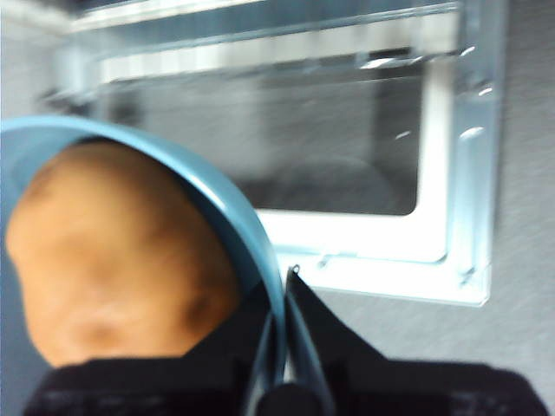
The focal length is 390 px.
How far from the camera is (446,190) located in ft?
0.671

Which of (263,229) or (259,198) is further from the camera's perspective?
(259,198)

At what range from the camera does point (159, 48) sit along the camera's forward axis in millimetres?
295

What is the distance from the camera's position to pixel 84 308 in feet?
0.351

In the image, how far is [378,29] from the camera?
248mm

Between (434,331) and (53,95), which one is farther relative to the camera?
(53,95)

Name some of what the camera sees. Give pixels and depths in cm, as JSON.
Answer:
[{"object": "potato", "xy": [114, 261], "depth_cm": 10.8}]

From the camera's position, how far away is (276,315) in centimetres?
10.3

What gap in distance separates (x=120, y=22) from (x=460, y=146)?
0.233m

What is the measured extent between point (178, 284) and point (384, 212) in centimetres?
18.0

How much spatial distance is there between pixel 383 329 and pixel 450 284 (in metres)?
0.081

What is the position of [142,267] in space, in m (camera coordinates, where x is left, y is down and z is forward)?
(0.039, 0.017, 0.109)

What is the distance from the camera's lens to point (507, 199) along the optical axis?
234mm

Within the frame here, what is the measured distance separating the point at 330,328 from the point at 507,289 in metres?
0.194

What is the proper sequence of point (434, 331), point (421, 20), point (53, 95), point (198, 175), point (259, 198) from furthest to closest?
point (53, 95), point (259, 198), point (434, 331), point (421, 20), point (198, 175)

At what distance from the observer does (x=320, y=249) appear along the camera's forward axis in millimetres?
232

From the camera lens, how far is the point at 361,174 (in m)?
0.263

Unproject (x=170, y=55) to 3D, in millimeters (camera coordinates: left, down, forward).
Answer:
(88, -117, 304)
